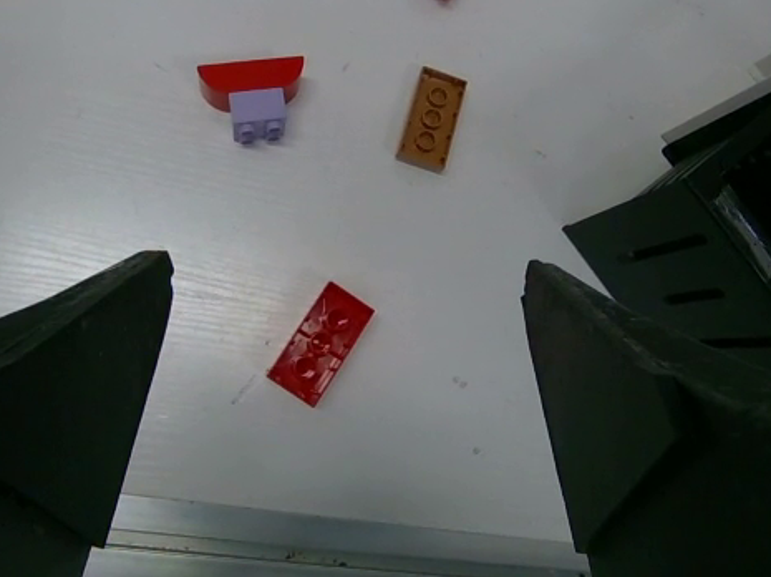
Horizontally in the image, the purple brick seen at (257, 110) is, relative to the orange-brown lego seen at (438, 96), to the left.
Toward the red lego seen at (324, 340), the purple brick seen at (257, 110) needs a camera-frame move of 0.039 m to the right, 0.131 m down and 0.009 m back.
Toward the orange-brown lego seen at (438, 96), the red lego seen at (324, 340) must move in the image in this vertical direction: up.
